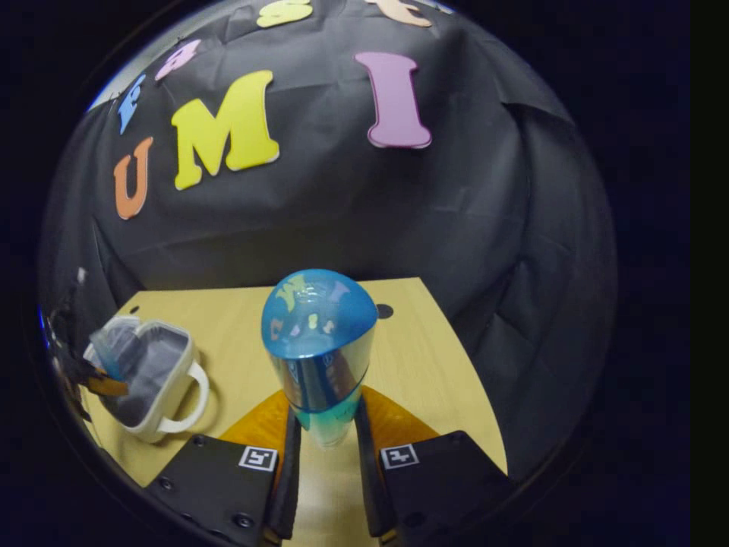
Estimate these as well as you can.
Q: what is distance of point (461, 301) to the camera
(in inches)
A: It's about 29.0in away.
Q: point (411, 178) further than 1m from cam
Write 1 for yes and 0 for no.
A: 0
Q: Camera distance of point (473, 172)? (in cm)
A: Roughly 54.8cm.
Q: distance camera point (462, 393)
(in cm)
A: Its depth is about 31.0cm.
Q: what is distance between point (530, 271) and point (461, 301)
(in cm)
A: Roughly 28.7cm in a straight line.
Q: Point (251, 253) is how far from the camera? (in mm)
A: Roughly 604mm.
